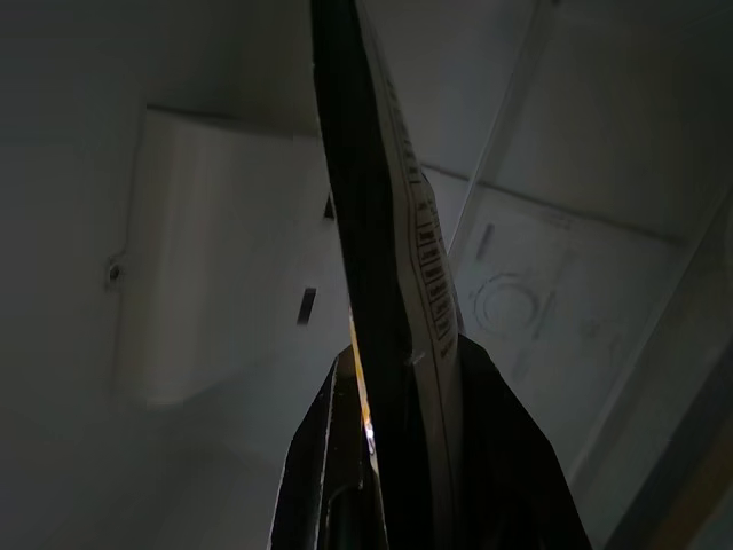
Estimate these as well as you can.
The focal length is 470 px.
Which of the two, the spot at pixel 354,175 or the spot at pixel 509,344, is further from the camera?
Between the spot at pixel 509,344 and the spot at pixel 354,175, the one that lies farther from the camera is the spot at pixel 509,344.
What depth would a depth sensor at the camera report for the spot at pixel 375,54?
The depth at the spot at pixel 375,54 is 6.4 cm.
Checking: how far is the spot at pixel 511,274 from my camera right now?
Relative to the camera, the spot at pixel 511,274 sits at a depth of 33.6 cm.
The spot at pixel 501,389 — depth?
Looking through the camera, the spot at pixel 501,389 is about 7.4 cm away.
Tell me the distance from the viewpoint to the spot at pixel 422,321.
From where the picture was taken, the spot at pixel 422,321 is about 6.4 cm away.
